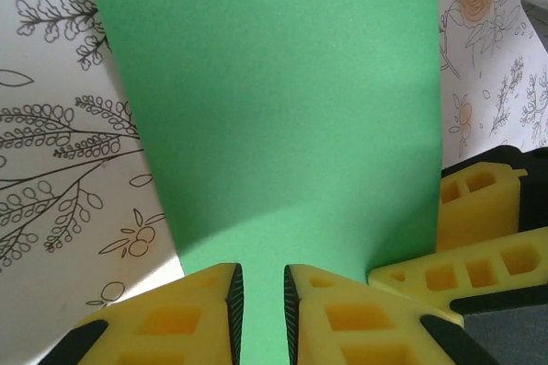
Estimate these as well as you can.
Question: How far away along the pointing direction is the green paper sheet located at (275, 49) from the gripper fingertips?
Options: 7.4cm | 3.1cm | 4.8cm
Answer: 3.1cm

Question: what correction lines the end effector up with the green paper sheet? horizontal and vertical
Options: 0.3cm right and 5.3cm down | 0.3cm right and 5.3cm up
Answer: 0.3cm right and 5.3cm up

